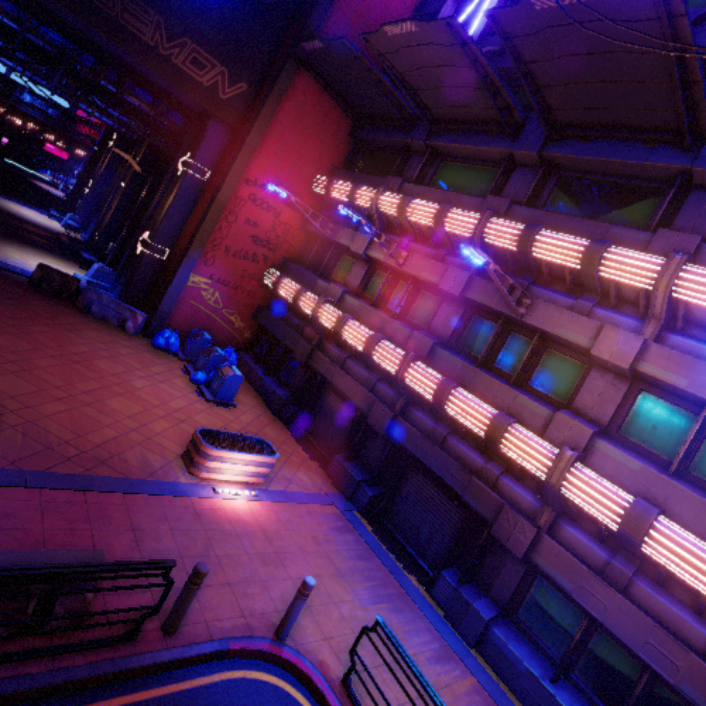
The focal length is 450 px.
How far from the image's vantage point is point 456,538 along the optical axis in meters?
11.7

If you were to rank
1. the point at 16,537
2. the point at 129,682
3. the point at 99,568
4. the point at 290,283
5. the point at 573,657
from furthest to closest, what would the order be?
the point at 290,283 > the point at 573,657 > the point at 16,537 > the point at 129,682 > the point at 99,568

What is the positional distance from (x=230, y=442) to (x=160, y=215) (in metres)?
13.0

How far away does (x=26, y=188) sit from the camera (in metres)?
38.4

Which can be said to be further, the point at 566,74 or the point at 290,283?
the point at 290,283

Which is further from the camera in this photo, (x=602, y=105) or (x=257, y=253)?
(x=257, y=253)

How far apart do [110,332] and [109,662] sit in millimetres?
13209

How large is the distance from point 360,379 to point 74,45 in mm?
17028

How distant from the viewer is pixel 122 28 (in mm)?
15482

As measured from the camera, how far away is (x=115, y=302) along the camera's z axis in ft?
59.1

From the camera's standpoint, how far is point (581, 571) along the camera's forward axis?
9.20m

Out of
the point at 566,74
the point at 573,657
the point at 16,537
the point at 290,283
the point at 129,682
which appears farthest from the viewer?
the point at 290,283

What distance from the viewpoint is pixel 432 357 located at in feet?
43.3

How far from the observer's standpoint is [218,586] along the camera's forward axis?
27.6 feet

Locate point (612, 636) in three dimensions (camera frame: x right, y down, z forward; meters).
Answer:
(5.10, 5.50, 9.03)

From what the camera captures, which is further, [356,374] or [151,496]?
[356,374]

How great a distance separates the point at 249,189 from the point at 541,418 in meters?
14.4

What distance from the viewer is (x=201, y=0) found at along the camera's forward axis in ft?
53.9

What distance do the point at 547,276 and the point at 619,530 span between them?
6.11 m

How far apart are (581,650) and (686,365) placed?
611cm

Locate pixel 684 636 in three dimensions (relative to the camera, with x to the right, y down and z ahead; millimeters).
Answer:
(5871, 4967, 8076)

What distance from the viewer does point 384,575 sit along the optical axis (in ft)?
37.0

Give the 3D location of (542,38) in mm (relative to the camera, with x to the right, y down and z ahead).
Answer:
(4272, -7062, 9347)
